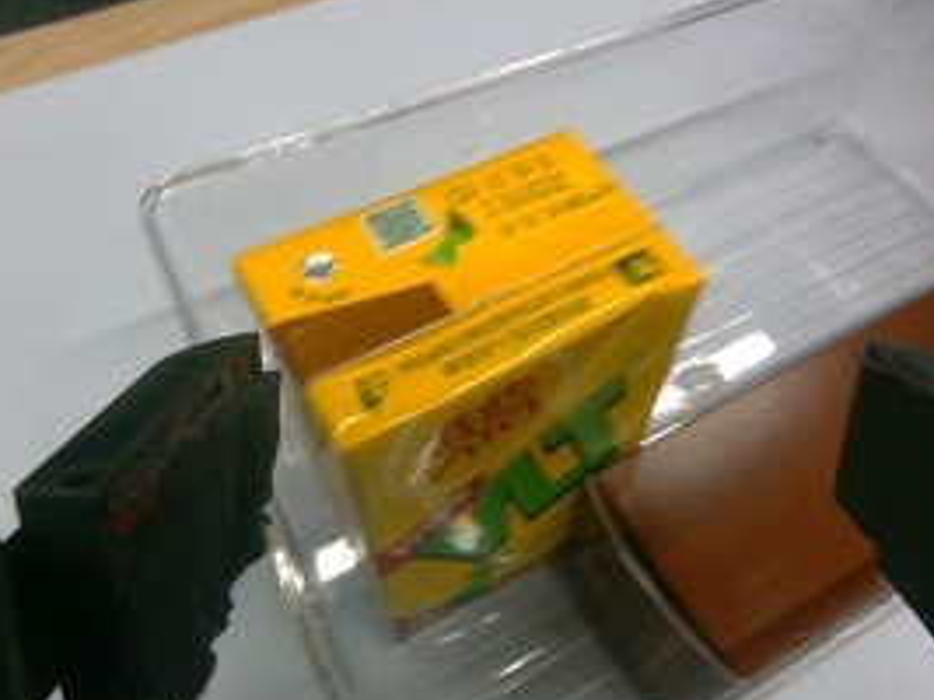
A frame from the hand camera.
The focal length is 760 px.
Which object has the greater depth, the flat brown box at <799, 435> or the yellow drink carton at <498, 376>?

flat brown box

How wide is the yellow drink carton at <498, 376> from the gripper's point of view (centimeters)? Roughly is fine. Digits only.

6

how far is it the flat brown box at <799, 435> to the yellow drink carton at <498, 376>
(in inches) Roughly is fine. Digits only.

3

